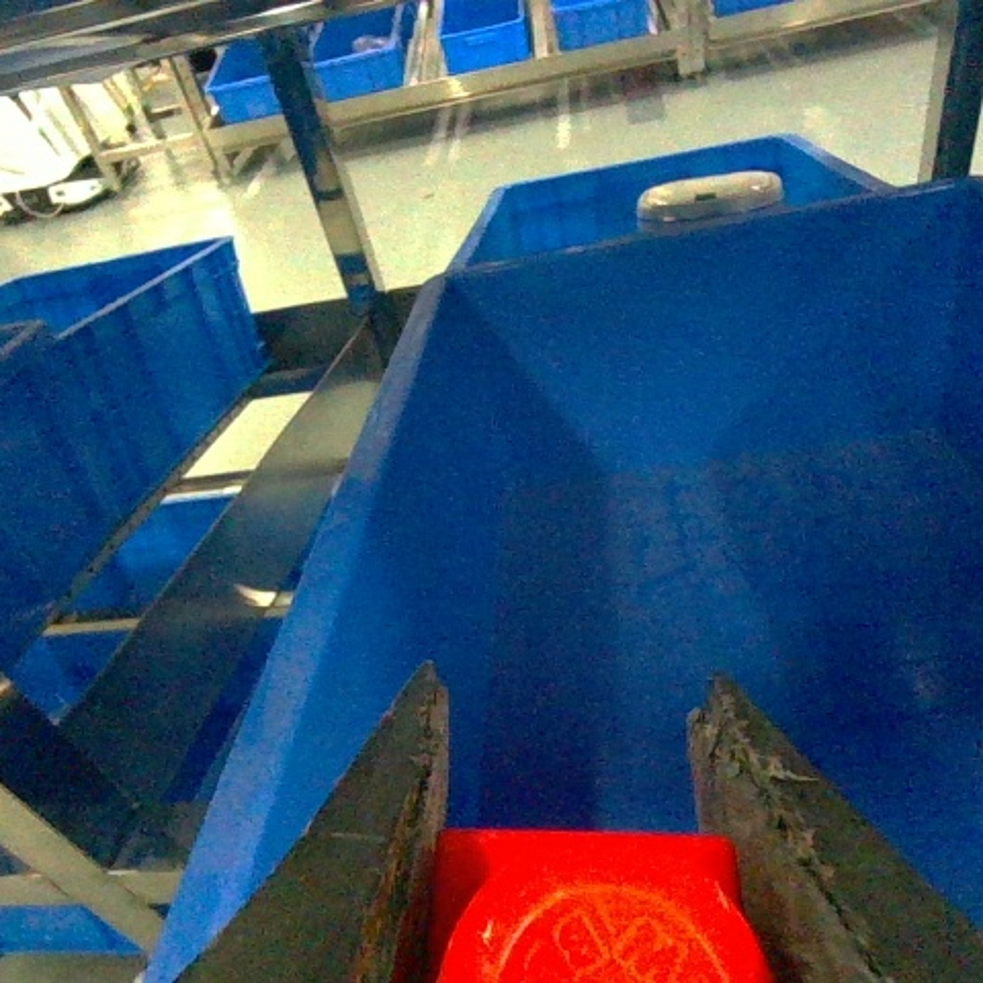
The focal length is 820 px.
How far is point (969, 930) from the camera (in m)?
0.062
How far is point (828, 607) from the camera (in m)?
0.458
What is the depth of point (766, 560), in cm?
49.9
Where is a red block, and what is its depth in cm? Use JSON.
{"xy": [586, 910], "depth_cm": 7.0}
